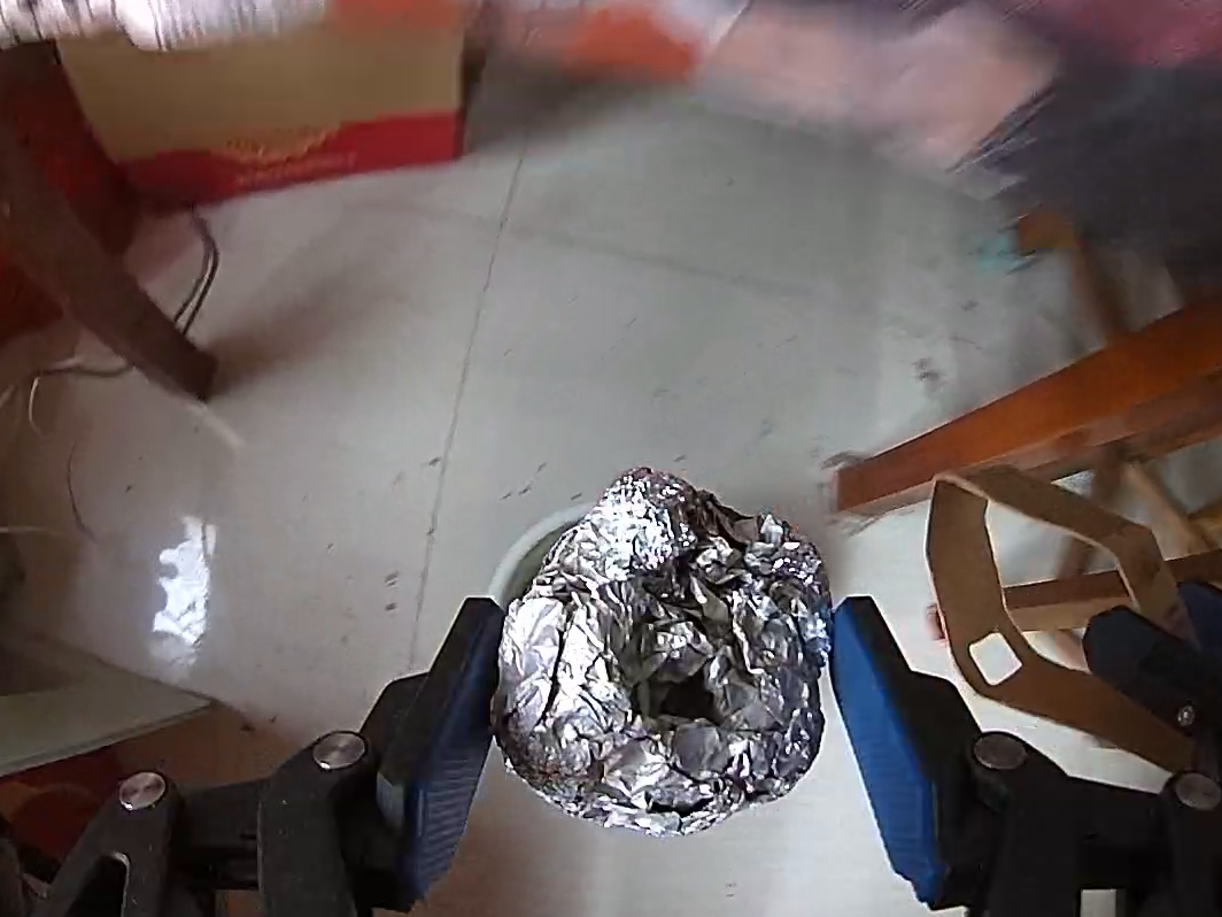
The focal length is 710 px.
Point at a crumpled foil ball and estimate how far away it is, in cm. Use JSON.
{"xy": [665, 675], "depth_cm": 9.4}
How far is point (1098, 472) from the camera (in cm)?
59.2
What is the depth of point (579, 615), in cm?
9.9
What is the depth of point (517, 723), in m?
0.095
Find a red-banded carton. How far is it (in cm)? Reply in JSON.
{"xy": [292, 123], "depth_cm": 53.1}
